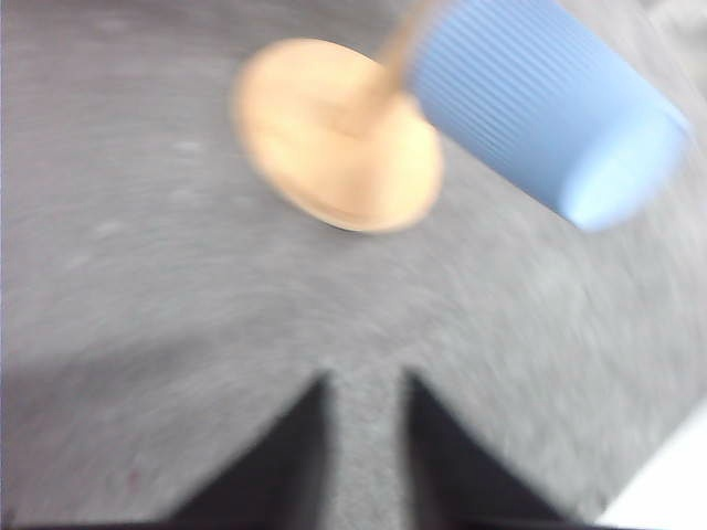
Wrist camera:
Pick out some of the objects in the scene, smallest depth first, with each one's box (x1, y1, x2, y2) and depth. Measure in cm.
blue paper towel roll: [407, 0, 689, 230]; 18.7 cm
wooden paper towel holder: [231, 1, 443, 232]; 33.2 cm

